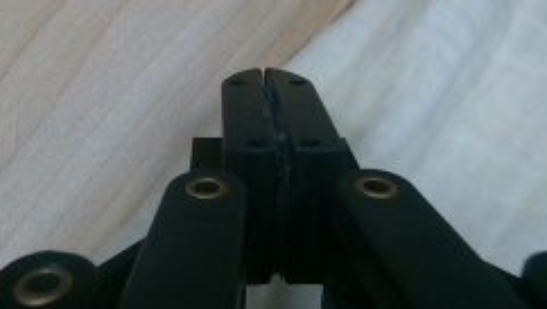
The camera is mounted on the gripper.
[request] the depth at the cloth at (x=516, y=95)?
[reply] 12.7 cm
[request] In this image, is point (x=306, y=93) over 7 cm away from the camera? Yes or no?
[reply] yes
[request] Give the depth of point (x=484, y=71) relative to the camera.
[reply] 12.8 cm
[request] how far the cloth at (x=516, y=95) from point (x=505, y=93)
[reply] 0.3 cm
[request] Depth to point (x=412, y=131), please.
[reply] 12.1 cm
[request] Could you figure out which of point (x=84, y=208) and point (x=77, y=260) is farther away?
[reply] point (x=84, y=208)
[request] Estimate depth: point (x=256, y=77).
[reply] 11.3 cm
